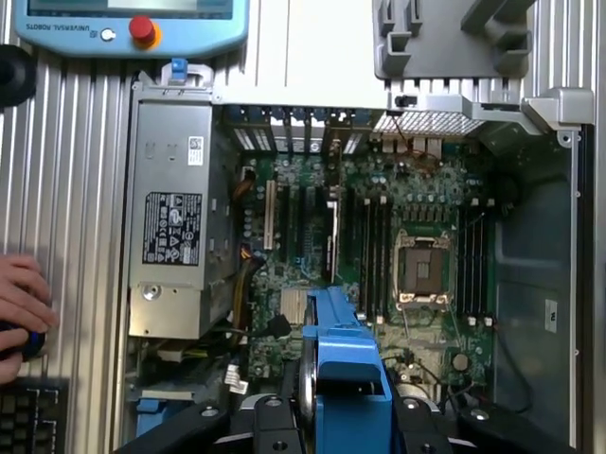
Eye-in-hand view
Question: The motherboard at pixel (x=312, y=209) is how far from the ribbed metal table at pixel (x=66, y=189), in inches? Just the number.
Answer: 13.3

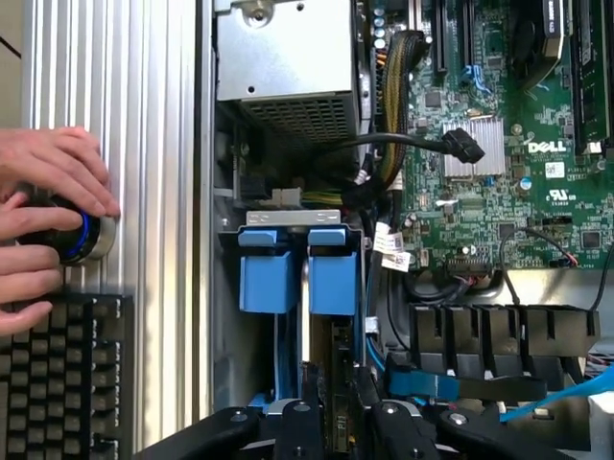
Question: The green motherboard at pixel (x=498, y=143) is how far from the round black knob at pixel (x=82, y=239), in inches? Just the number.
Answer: 14.2

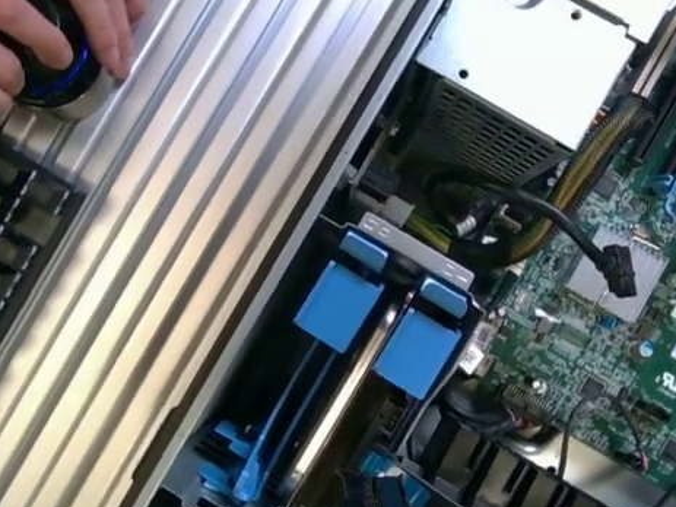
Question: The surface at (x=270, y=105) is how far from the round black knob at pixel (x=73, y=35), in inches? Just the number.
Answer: 4.8

